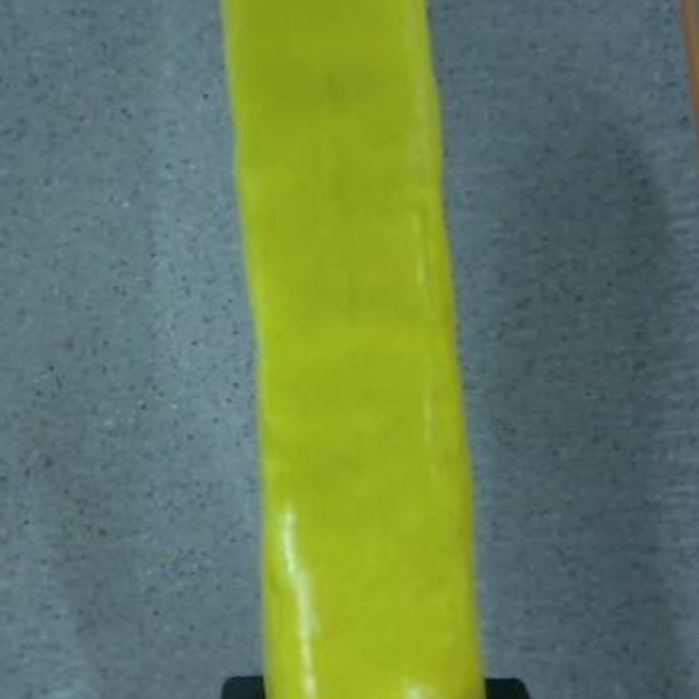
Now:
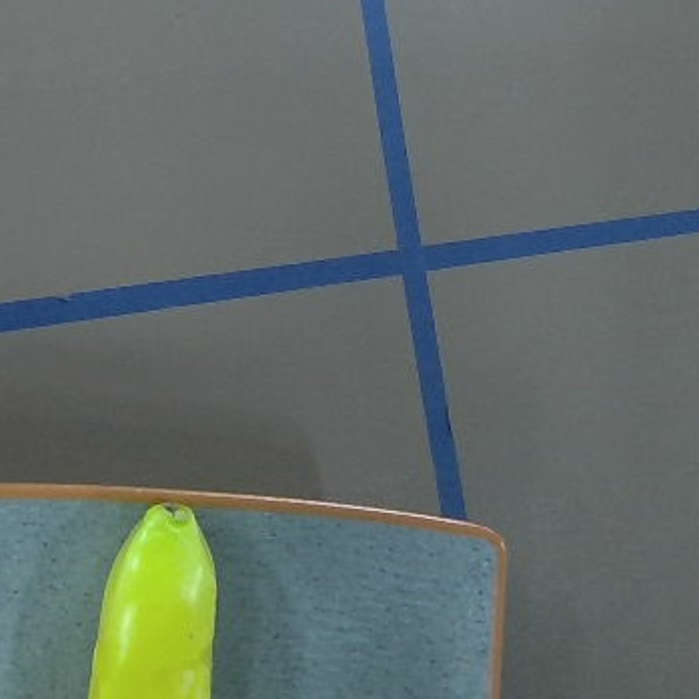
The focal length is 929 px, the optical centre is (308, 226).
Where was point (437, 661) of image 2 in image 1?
[626, 149]
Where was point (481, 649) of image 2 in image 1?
[681, 119]
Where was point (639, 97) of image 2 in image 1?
out of view
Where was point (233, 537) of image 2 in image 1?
hidden
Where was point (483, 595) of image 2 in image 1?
[670, 50]
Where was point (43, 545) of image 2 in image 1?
[102, 47]
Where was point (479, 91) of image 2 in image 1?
out of view
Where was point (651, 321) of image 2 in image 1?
out of view
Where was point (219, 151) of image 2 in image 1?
out of view
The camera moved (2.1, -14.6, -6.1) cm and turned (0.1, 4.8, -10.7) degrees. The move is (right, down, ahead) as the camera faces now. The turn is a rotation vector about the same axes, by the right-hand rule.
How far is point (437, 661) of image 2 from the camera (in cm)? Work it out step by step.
Match in image 1: (626, 149)
Lens distortion: small
Without the rotation = (626, 149) rotated by (-0.1, -4.8, 10.7) degrees = (550, 204)
Parallax in y = 204 - 661 = -457 px
Pixels from centre = 204 - 226 = -22 px
Depth = (focal length · move down - pixels from centre · move ahead) / parallax = (929 · (-14.6) - (-22) · (-6.1)) / (-457) = (-13563.4 - 134.2) / (-457) = -13697.6 / (-457) = 30.0 cm
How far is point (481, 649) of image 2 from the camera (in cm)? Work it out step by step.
Match in image 1: (681, 119)
Lens distortion: small
Without the rotation = (681, 119) rotated by (-0.1, -4.8, 10.7) degrees = (606, 186)
Parallax in y = 186 - 649 = -463 px
Pixels from centre = 186 - 226 = -40 px
Depth = (focal length · move down - pixels from centre · move ahead) / parallax = (929 · (-14.6) - (-40) · (-6.1)) / (-463) = (-13563.4 - 244) / (-463) = -13807.4 / (-463) = 29.8 cm
